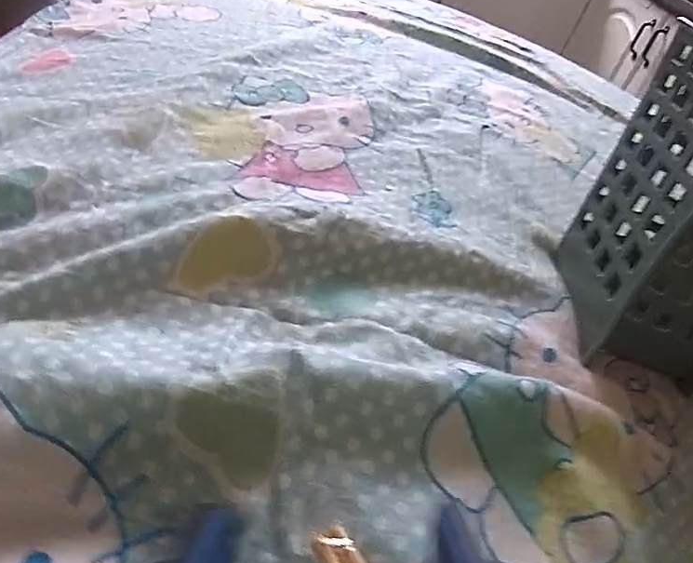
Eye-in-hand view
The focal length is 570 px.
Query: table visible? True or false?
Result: true
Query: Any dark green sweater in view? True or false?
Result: false
